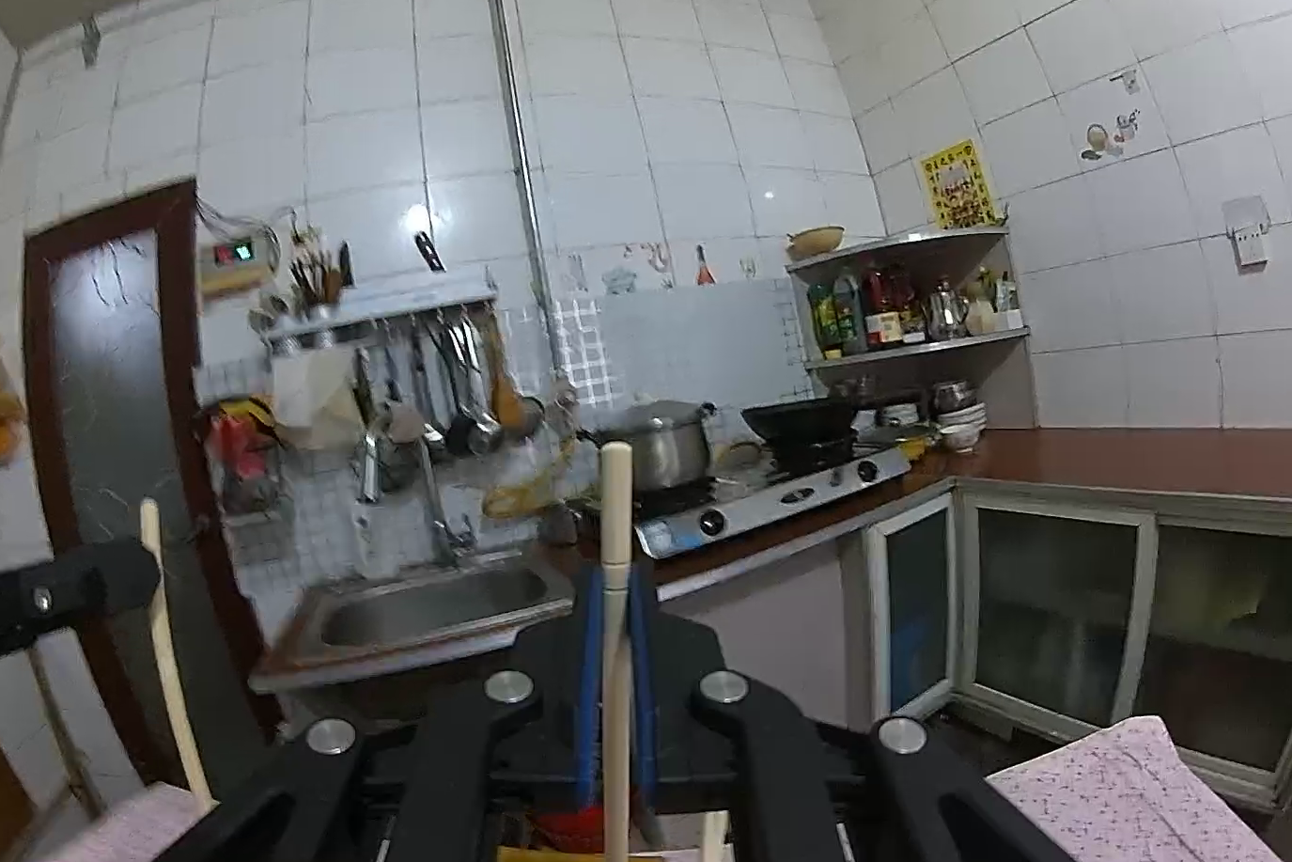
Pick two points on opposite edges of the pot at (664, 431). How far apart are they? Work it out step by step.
Actual size: about 17.4 cm
Opposite edges: (644, 404), (661, 488)
Size in the image = sqrt((661 - 644)^2 + (488 - 404)^2) = 86 px
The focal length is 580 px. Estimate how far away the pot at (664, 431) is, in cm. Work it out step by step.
Distance = focal length * actual size / size in the image = 580 * 17.4 / 86 = 117.3 cm
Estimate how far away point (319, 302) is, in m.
1.224
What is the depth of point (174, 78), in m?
1.105
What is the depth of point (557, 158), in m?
1.500
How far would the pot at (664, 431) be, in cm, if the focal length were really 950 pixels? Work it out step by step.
Distance = focal length * actual size / size in the image = 950 * 17.4 / 86 = 192.2 cm
